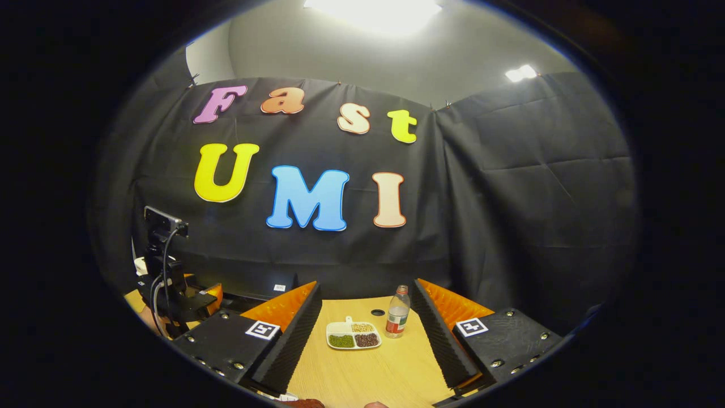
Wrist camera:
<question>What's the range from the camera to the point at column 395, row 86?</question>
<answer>Depth: 115.4 centimeters.</answer>
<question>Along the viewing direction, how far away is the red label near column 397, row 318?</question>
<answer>Approximately 41.5 centimeters.</answer>
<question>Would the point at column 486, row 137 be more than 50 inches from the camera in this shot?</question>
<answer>no</answer>
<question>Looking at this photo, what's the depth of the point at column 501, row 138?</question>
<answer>Close to 71.8 centimeters.</answer>
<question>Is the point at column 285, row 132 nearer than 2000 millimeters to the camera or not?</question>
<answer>yes</answer>
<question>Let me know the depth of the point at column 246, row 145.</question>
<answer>It's 69.3 centimeters away.</answer>
